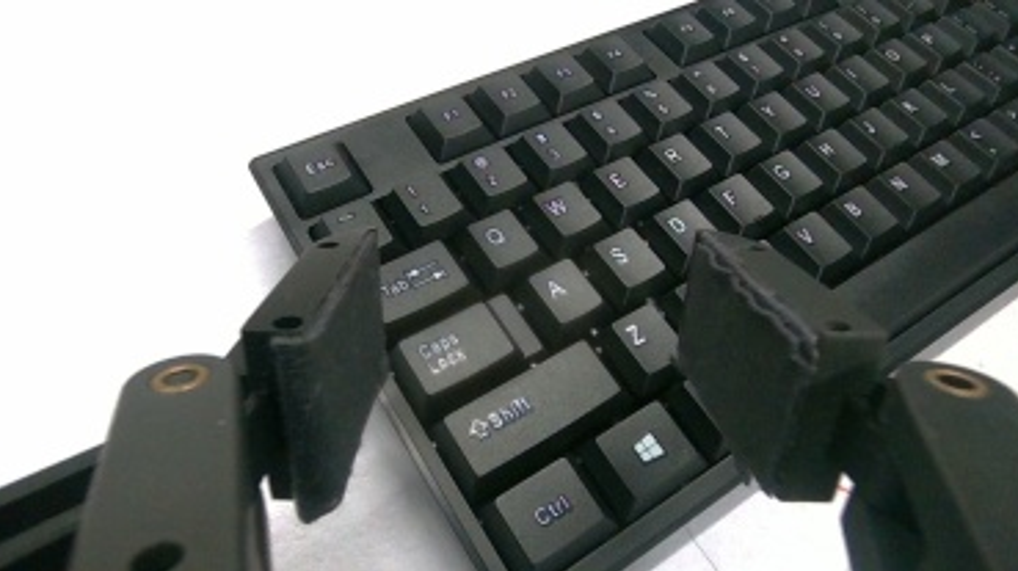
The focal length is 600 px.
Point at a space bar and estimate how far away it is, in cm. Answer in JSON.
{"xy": [994, 224], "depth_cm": 16.1}
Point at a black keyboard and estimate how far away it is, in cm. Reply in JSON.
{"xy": [845, 131], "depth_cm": 17.4}
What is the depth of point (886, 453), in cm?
6.9
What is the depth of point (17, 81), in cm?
17.9
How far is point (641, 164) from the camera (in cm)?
16.3
